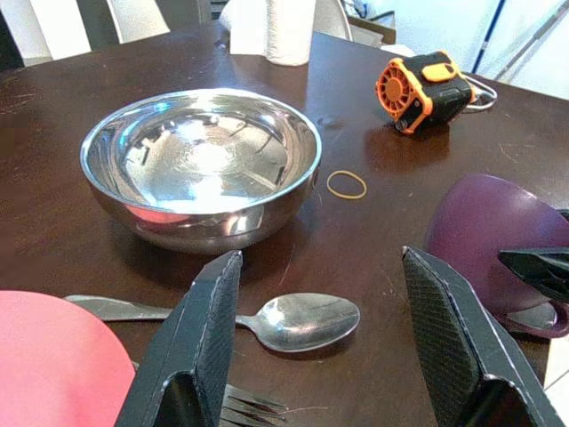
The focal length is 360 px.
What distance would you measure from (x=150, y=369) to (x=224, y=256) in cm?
4.2

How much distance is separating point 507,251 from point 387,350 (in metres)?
0.095

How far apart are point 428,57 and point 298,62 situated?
246 millimetres

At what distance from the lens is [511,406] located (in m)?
0.061

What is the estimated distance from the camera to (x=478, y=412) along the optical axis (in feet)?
0.217

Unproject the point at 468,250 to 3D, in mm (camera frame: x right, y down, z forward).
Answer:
(103, 22, 207)

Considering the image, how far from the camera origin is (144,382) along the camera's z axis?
6.2cm

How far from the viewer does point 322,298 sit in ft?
0.811

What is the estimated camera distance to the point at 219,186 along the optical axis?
30.4 centimetres

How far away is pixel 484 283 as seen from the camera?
19.6 centimetres

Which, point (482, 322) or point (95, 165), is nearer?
point (482, 322)

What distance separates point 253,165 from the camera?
31.5cm

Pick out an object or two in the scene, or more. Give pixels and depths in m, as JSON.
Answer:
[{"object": "spoon", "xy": [268, 318], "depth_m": 0.237}]

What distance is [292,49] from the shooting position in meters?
0.583

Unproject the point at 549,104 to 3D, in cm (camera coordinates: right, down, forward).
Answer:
(40.8, -16.9, 56.2)

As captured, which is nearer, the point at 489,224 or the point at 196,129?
the point at 489,224

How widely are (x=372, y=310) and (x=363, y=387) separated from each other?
0.179 feet

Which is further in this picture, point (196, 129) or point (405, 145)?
point (405, 145)
